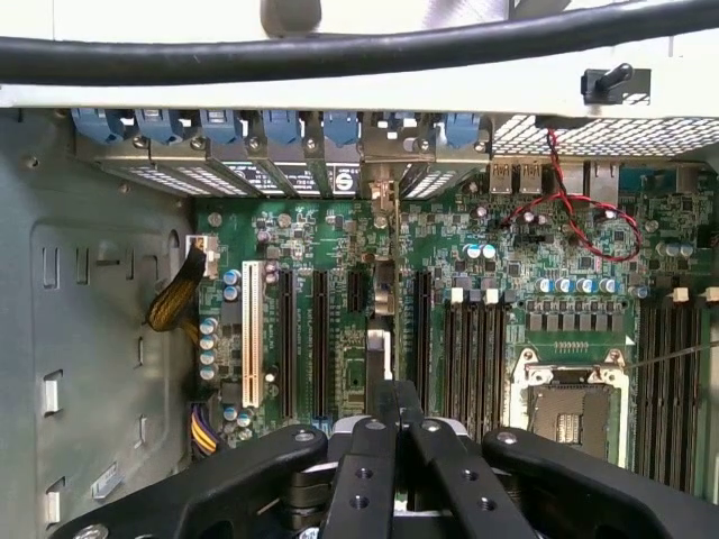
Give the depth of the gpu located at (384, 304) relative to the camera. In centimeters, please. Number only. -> 20.9
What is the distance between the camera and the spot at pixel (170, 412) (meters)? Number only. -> 0.247
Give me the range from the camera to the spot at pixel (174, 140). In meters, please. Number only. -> 0.152
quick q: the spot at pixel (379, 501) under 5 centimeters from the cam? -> No
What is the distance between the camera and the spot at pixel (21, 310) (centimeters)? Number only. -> 13.3
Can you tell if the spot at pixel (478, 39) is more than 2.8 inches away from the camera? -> Yes
